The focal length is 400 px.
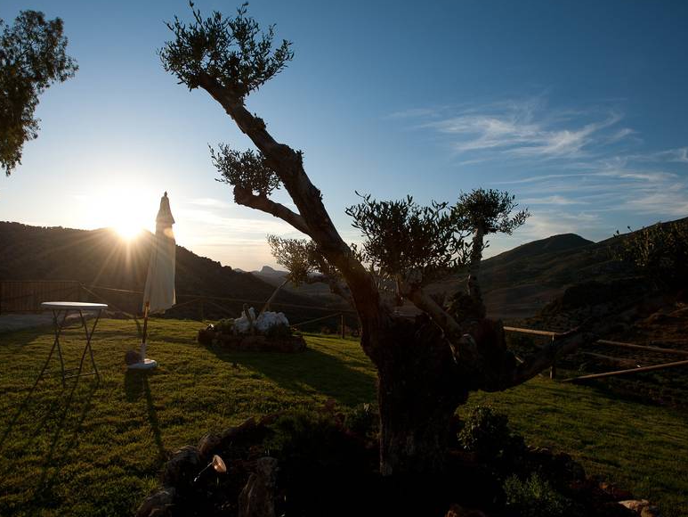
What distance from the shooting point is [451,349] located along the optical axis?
3.98 metres

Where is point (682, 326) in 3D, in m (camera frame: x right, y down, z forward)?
(15.44, 3.13, 19.36)

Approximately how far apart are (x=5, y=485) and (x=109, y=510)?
133 centimetres

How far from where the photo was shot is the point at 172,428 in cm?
575

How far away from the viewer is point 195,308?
29.8 metres

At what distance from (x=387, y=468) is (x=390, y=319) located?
142cm

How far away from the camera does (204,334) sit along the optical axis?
12.8 m

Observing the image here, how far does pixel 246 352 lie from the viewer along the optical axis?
11982 mm

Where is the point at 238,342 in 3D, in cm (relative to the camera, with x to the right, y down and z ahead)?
(-329, 262, 1232)

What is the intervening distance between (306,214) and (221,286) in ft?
129

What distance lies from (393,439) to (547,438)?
4.12m

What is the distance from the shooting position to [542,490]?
3336 mm

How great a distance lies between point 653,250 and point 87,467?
636 cm

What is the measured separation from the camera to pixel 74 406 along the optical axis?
6.33m

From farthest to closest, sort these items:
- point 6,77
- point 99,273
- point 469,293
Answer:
point 99,273 → point 6,77 → point 469,293

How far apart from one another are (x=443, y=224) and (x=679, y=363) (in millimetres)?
9235

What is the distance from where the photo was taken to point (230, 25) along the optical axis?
4600 mm

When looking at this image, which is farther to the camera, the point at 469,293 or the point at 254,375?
the point at 254,375

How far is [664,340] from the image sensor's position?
60.0 feet

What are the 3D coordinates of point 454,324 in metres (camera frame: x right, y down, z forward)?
(1.00, 0.60, 3.76)

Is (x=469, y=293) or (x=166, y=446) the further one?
(x=469, y=293)

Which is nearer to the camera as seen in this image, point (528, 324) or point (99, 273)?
point (528, 324)

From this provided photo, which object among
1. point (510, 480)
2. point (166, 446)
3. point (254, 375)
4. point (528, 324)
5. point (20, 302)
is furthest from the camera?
point (528, 324)
